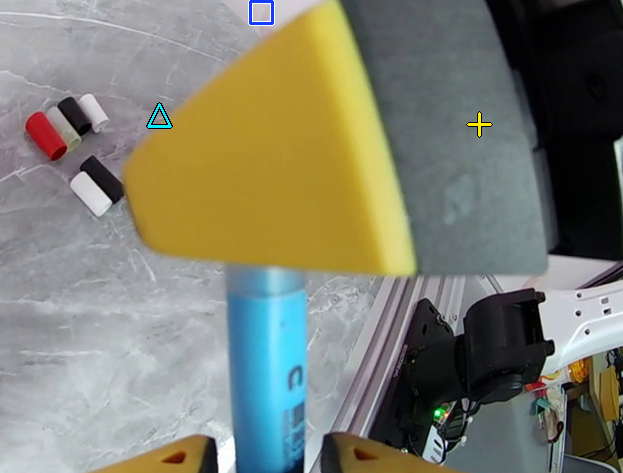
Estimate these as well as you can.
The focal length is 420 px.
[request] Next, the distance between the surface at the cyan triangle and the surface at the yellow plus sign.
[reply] 0.34 metres
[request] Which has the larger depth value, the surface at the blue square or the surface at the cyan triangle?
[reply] the surface at the blue square
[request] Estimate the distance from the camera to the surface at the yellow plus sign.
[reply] 0.05 metres
